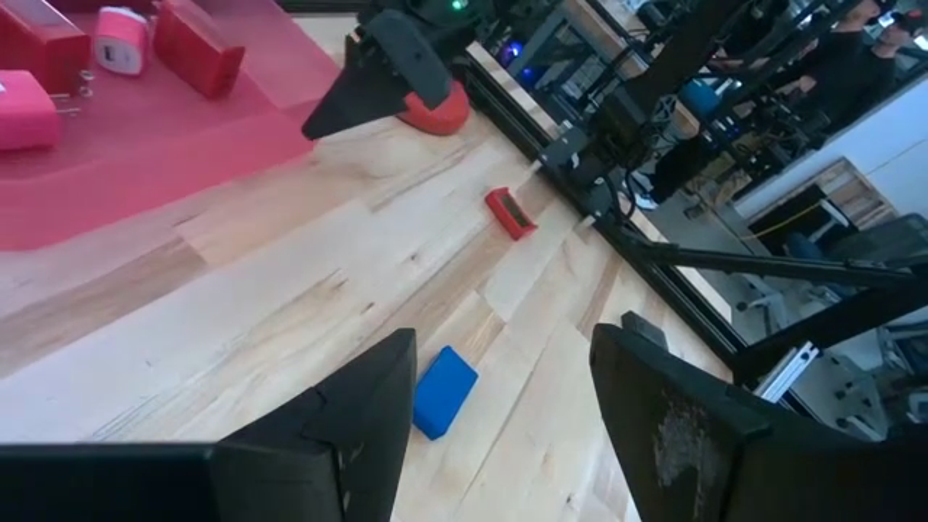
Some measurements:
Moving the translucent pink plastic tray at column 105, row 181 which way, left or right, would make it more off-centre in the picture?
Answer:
left
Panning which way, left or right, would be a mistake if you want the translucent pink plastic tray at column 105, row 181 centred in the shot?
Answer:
right
